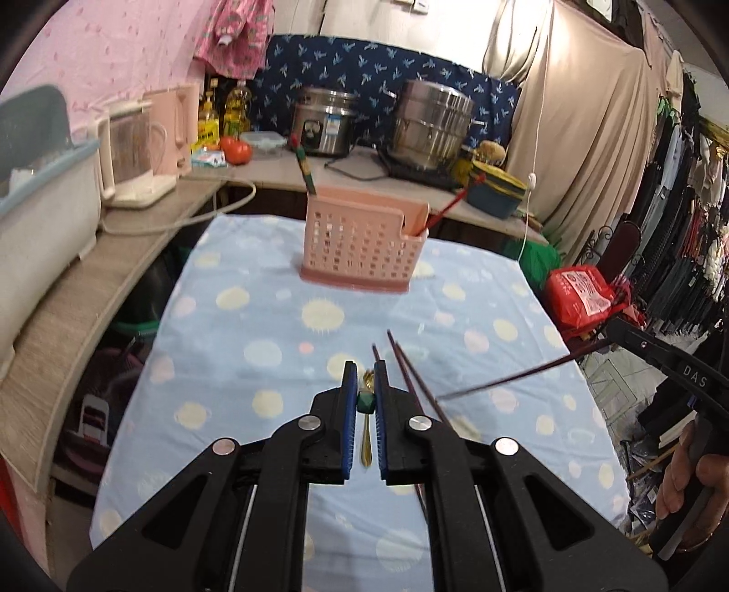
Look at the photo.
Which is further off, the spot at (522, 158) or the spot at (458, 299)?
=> The spot at (522, 158)
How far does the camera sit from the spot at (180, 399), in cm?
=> Approx. 25.1 centimeters
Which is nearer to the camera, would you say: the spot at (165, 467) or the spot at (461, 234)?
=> The spot at (165, 467)
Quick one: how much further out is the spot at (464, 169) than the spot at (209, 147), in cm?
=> Approx. 30.5 centimeters
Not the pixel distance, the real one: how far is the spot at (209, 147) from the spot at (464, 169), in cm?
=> Approx. 96.3 centimeters
